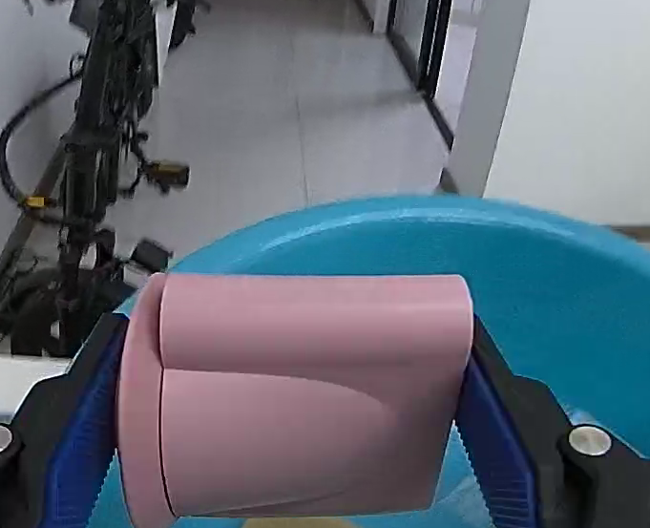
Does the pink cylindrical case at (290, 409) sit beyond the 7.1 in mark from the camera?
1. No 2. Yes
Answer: 1
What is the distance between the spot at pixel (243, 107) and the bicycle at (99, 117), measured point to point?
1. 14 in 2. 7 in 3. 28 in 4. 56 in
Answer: 4
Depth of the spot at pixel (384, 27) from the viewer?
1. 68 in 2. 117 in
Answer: 2
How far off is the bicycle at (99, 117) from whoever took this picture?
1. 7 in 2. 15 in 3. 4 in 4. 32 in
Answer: 4
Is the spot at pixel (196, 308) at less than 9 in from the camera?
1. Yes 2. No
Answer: 1
